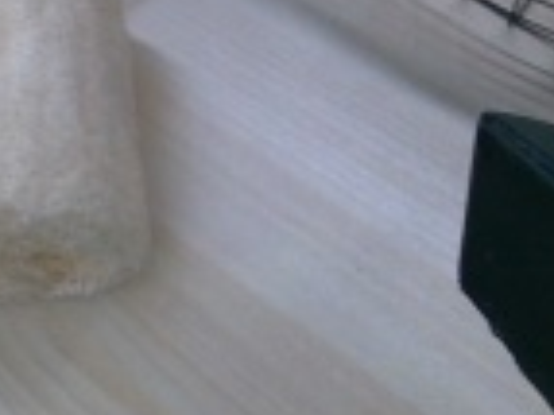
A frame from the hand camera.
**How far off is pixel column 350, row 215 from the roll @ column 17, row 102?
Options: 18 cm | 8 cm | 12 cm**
8 cm

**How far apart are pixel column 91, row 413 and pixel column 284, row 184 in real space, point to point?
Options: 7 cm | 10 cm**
7 cm

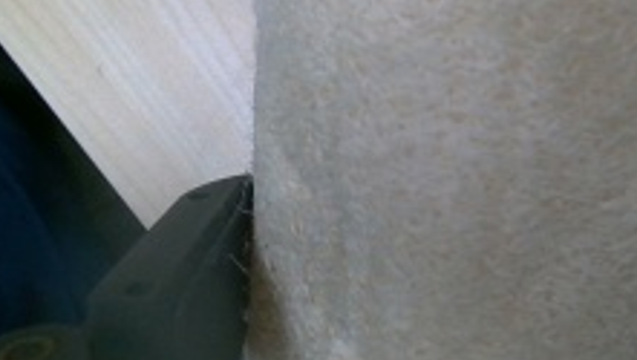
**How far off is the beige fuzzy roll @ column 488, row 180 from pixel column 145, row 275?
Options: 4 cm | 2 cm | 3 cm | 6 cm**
4 cm

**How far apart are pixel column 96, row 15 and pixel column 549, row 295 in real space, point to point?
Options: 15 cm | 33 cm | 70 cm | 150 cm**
15 cm

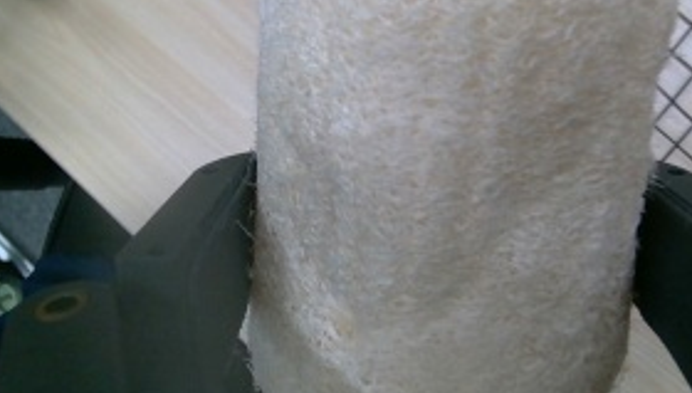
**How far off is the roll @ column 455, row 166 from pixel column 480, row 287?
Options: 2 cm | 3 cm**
2 cm

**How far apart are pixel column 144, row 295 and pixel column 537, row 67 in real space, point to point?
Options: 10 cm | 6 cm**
6 cm

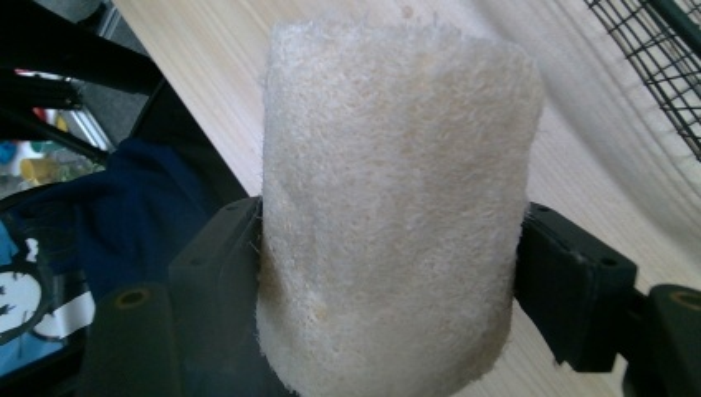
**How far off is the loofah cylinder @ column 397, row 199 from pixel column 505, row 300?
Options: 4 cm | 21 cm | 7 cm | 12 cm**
4 cm

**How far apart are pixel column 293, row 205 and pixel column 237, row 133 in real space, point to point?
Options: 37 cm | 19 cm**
19 cm

